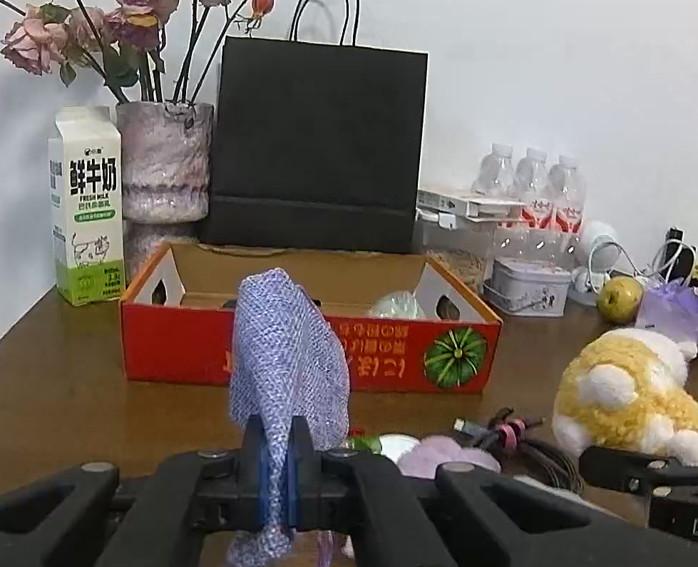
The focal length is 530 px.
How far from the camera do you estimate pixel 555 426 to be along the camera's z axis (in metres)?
0.245

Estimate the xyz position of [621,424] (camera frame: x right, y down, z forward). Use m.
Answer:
(0.125, 0.061, 0.212)

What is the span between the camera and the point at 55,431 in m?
0.331

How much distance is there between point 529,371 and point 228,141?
0.429 metres

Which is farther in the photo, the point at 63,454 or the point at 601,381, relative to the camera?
the point at 63,454

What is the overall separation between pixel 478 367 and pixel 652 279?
0.507 metres

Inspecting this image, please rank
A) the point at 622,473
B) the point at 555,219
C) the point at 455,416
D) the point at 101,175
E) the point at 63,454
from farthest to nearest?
the point at 555,219 > the point at 101,175 > the point at 455,416 > the point at 63,454 > the point at 622,473

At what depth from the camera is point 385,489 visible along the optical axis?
88mm

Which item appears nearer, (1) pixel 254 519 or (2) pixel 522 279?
(1) pixel 254 519

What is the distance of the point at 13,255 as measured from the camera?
2.268 ft

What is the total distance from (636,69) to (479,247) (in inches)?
18.31

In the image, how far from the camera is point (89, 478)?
0.264 ft

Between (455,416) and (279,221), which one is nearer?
(455,416)

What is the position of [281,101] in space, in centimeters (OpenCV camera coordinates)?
(-7.7, -21.7, 60.6)

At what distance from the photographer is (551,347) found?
1.973 ft

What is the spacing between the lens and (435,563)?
0.209ft

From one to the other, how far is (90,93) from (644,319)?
82.0 cm

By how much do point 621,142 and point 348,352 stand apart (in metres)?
0.671

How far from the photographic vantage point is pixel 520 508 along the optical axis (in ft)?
0.270

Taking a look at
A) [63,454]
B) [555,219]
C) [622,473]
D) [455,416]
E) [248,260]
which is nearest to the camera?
[622,473]

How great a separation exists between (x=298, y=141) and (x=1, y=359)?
0.411 metres

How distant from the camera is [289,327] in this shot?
16.5 cm

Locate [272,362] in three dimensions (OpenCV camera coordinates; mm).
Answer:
(-22, 23, 151)
